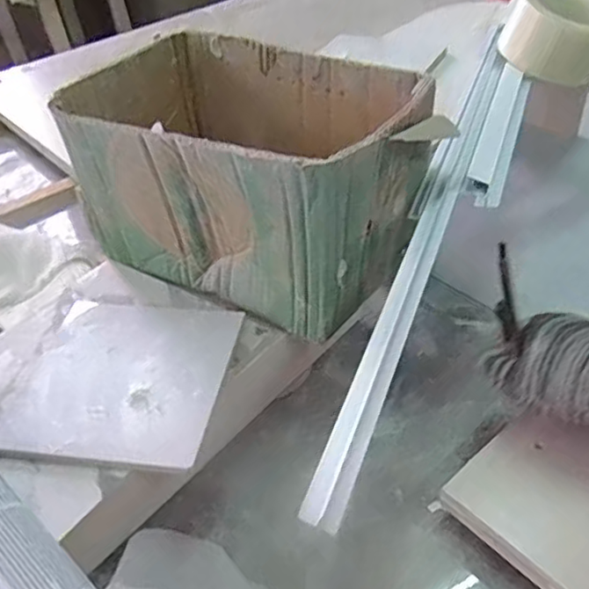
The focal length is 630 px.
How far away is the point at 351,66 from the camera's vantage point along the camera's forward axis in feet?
1.699

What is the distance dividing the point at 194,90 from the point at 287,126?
10.8 centimetres

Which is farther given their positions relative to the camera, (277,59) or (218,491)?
(277,59)

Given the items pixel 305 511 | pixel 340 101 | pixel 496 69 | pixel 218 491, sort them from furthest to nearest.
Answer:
pixel 496 69, pixel 340 101, pixel 218 491, pixel 305 511

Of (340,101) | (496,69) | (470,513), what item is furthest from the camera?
(496,69)

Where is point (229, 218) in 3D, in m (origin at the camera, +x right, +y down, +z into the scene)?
(-0.050, -0.058, 0.481)

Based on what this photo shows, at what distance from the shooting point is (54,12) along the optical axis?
2.559 metres

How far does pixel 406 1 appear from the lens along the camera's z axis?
1.218m

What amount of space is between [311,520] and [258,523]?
0.590 ft

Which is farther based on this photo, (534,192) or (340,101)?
(534,192)

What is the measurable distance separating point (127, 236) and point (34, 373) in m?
0.144

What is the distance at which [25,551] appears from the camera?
1.111ft

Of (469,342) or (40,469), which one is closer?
(40,469)

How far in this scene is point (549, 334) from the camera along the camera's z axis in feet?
1.399

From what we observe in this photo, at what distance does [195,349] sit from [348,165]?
18.8 centimetres

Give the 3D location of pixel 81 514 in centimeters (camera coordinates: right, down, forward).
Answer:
(-13.3, 13.7, 39.1)

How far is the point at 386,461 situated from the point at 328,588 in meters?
0.106

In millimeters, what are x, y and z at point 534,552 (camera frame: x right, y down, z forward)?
(151, 162, 395)

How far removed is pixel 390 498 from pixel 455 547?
0.184ft

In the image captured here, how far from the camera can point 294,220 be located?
42.9 cm

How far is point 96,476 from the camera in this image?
414 mm

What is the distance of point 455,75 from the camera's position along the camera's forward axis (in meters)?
0.669

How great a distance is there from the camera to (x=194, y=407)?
0.443 metres
